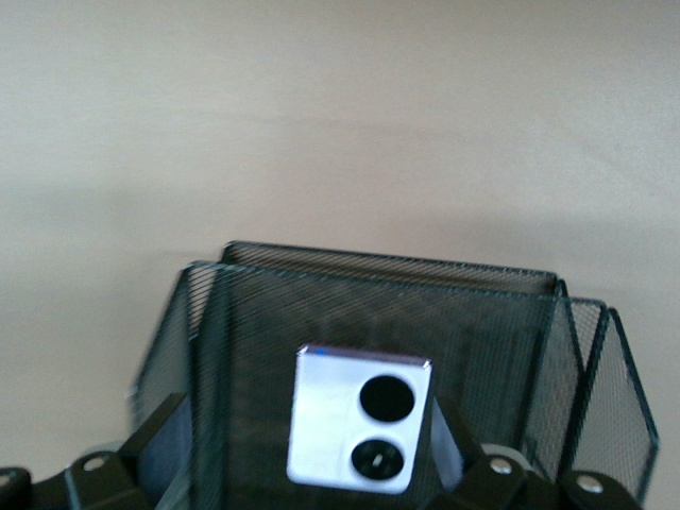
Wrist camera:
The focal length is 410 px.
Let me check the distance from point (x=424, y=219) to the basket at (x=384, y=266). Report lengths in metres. Close to 0.044 m.
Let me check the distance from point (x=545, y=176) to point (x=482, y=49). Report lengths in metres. Close to 0.095 m.
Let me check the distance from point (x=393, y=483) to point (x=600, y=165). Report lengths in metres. Close to 0.250 m.
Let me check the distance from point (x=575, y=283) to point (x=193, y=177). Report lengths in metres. Close to 0.285 m.
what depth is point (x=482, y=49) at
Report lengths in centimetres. The depth is 26.7 cm.
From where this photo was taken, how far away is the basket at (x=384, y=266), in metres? The depth is 0.296 m.
